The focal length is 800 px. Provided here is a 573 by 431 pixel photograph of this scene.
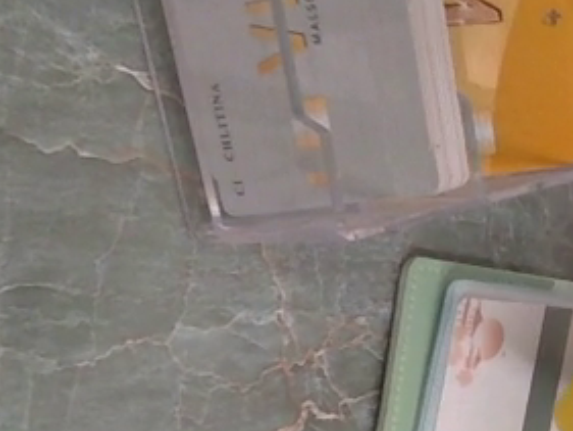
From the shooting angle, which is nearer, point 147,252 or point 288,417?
point 147,252

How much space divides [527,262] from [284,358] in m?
0.09

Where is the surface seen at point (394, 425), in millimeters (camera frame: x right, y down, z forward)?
(32, 63, 235)

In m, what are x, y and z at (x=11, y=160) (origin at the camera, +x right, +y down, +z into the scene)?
(-0.061, -0.012, 0.183)

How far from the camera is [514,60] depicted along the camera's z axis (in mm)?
183

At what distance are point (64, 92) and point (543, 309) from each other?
16.2cm

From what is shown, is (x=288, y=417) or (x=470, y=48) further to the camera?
(x=288, y=417)

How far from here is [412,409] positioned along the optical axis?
238mm

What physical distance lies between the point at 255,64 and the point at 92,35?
0.131 ft

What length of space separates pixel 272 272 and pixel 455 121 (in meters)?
0.07

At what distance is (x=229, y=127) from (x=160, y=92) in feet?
0.07

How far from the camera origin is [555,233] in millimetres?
258

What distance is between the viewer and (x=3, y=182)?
18.3 centimetres

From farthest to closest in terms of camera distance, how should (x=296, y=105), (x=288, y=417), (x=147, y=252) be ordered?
1. (x=288, y=417)
2. (x=147, y=252)
3. (x=296, y=105)

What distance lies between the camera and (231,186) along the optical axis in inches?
7.71

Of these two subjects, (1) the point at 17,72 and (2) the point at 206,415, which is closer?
(1) the point at 17,72

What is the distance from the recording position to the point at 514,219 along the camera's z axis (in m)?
0.25

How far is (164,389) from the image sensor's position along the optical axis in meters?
0.20

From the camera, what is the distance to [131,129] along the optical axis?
194mm

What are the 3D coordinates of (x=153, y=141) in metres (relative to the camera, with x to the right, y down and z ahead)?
(-0.032, -0.017, 0.197)

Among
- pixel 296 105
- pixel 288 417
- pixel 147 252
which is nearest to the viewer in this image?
pixel 296 105

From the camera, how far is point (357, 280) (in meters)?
0.23

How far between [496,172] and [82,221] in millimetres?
98
